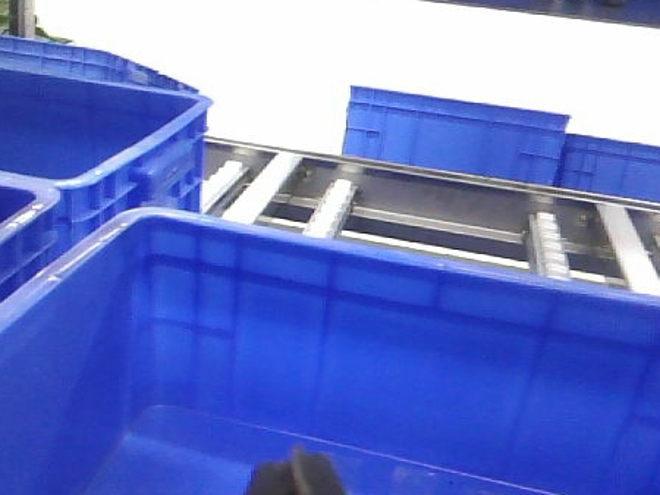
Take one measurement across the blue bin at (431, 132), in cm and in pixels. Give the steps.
Real span: about 32.0 cm
Opposite edges: (348, 120), (561, 150)
Apparent span = sqrt((561 - 348)^2 + (150 - 120)^2) = 215 px
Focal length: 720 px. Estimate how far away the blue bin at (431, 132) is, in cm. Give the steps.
Depth = focal length * real span / apparent span = 720 * 32.0 / 215 = 107.2 cm
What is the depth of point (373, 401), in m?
0.480
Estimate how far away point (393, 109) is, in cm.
110.2
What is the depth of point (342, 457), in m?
0.493
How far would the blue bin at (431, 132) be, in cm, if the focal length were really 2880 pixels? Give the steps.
Depth = focal length * real span / apparent span = 2880 * 32.0 / 215 = 428.7 cm
